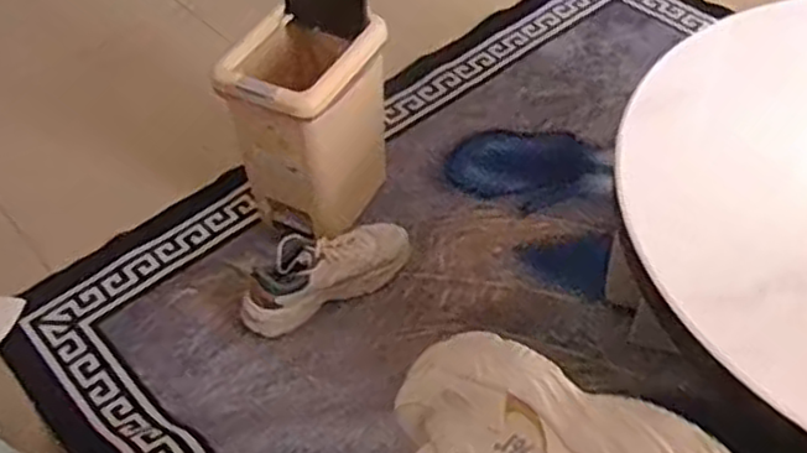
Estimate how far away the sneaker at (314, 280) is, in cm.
134.4
